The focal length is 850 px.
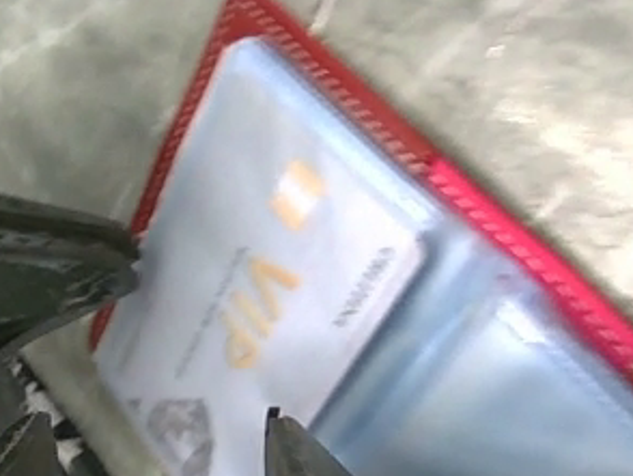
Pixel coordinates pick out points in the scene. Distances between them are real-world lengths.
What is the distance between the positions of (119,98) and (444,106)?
9.0 cm

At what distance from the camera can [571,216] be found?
0.133 meters

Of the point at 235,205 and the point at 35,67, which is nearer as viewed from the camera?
the point at 235,205

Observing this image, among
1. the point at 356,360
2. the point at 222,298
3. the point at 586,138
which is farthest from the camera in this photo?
the point at 222,298

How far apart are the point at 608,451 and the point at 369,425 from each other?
0.041 m

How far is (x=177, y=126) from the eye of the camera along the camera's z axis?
0.610ft

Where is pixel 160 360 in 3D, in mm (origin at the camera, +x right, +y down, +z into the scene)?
(-36, 28, 190)

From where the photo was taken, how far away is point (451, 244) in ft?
0.460

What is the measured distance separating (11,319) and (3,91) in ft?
0.289

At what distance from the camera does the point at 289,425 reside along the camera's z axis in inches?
5.31

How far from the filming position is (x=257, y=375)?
168 millimetres

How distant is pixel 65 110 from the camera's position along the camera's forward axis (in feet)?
0.720

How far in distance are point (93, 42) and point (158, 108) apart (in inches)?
1.16

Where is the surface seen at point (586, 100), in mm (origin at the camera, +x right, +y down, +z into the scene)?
(38, -19, 130)

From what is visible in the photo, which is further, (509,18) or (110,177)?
(110,177)

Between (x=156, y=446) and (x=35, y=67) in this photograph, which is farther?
(x=35, y=67)

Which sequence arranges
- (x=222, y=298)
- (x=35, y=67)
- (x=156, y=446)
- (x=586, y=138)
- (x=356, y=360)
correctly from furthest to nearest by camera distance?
(x=35, y=67) → (x=156, y=446) → (x=222, y=298) → (x=356, y=360) → (x=586, y=138)

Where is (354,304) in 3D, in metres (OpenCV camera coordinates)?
(0.006, 0.012, 0.149)

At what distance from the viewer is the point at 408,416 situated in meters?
0.151

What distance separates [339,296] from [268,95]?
40 millimetres

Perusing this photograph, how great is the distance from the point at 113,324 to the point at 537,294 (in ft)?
0.360

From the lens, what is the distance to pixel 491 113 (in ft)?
0.460

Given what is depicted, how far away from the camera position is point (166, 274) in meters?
0.185
